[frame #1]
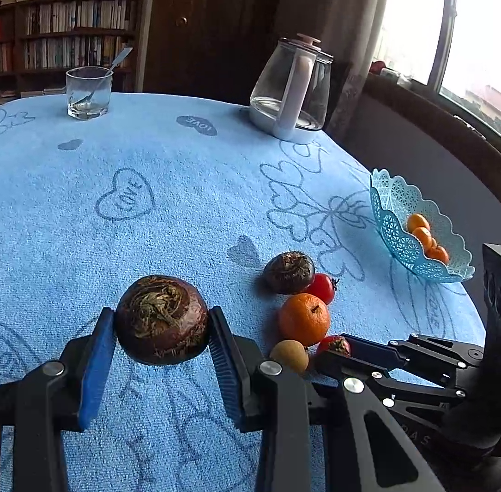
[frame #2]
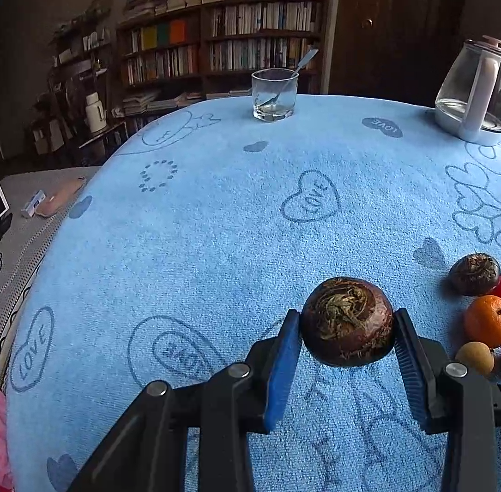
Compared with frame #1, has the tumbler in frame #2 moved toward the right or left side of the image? right
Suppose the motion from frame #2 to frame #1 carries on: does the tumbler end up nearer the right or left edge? left
